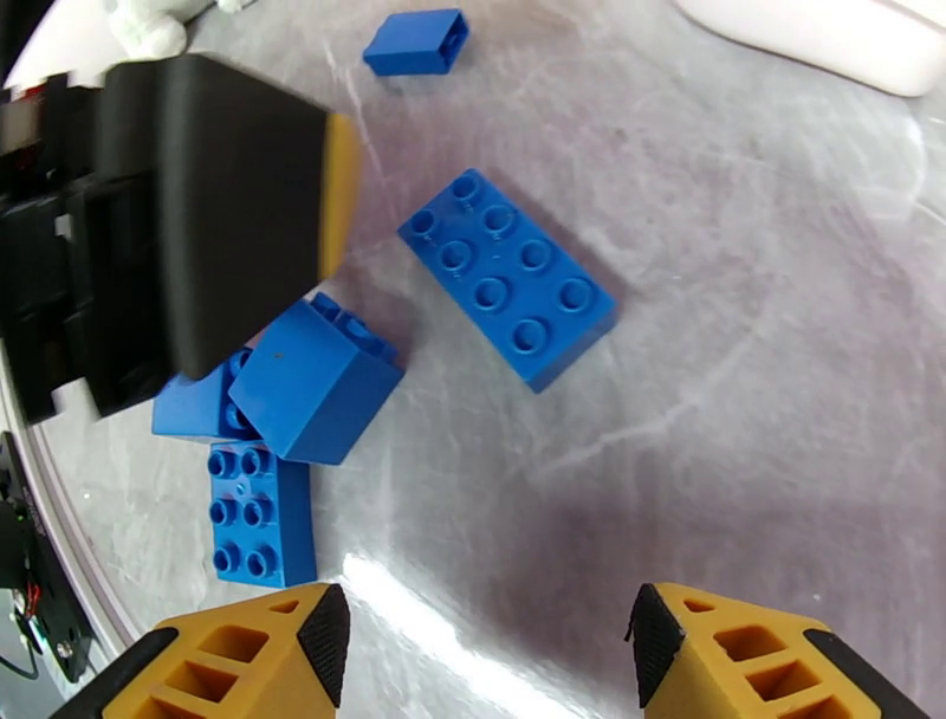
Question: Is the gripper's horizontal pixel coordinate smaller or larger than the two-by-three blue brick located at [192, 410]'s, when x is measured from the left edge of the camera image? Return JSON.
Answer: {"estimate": "larger"}

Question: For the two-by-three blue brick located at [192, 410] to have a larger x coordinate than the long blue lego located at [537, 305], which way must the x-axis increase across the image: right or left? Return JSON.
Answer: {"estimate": "left"}

